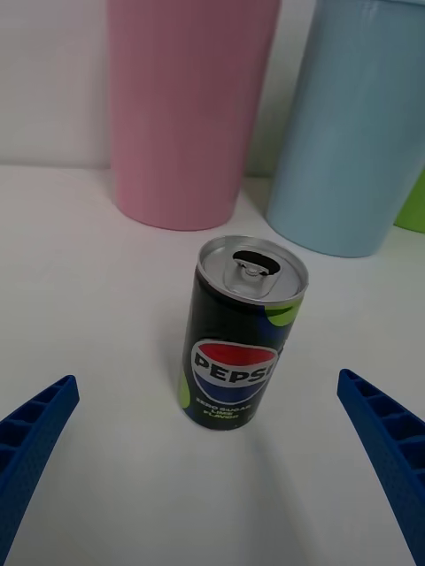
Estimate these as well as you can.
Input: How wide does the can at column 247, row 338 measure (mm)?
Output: Maybe 49 mm.
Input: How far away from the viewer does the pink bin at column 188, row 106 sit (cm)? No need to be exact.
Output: 31 cm, roughly.
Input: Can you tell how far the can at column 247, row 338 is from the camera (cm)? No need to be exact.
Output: It's about 15 cm away.
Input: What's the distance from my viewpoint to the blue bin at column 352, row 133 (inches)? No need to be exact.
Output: 12 in or so.
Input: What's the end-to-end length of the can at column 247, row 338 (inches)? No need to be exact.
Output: 4 in.
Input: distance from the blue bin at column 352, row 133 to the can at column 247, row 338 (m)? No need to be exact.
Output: It's about 0.25 m.
